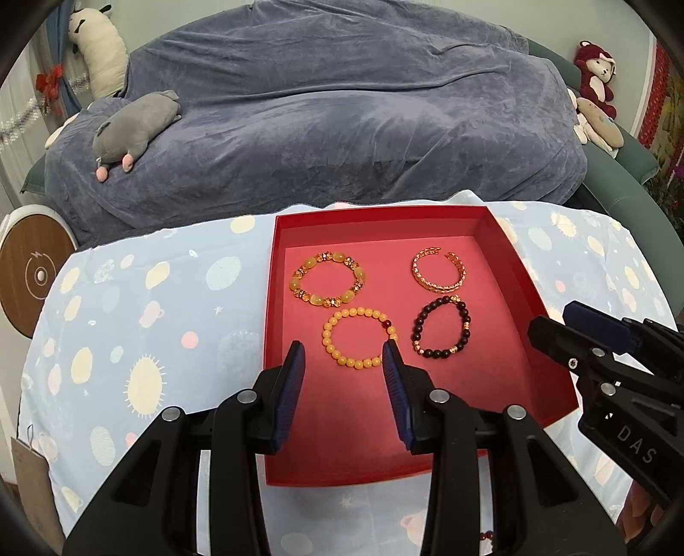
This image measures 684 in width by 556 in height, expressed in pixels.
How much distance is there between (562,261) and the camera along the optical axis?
0.923 ft

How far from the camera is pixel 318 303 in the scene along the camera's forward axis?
246mm

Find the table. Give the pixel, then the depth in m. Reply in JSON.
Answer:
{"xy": [150, 342], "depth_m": 0.219}

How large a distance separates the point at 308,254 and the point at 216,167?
1.807 feet

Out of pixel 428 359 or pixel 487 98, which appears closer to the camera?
pixel 428 359

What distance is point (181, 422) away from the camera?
0.061 m

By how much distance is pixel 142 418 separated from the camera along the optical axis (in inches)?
6.73

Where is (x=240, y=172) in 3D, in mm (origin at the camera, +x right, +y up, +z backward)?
(-285, 294, -656)

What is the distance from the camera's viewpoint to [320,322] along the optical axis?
23.8 cm

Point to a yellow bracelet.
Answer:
(357, 338)

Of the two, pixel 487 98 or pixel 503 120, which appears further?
pixel 487 98

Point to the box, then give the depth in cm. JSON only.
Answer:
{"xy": [531, 291], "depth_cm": 20.3}

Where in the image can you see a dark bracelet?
[440,329]

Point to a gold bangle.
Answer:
[437, 273]

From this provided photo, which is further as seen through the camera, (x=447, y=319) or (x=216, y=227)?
(x=216, y=227)

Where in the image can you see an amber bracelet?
(326, 280)

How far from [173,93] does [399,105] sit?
92.9cm

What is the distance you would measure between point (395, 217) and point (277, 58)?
97.0cm

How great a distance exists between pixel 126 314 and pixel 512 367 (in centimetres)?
42.7

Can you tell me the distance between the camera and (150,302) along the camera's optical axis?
0.250m

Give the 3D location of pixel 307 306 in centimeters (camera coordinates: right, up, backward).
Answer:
(-3.3, -2.7, -24.7)

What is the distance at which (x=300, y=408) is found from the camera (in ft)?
0.625

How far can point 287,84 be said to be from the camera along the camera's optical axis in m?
0.805
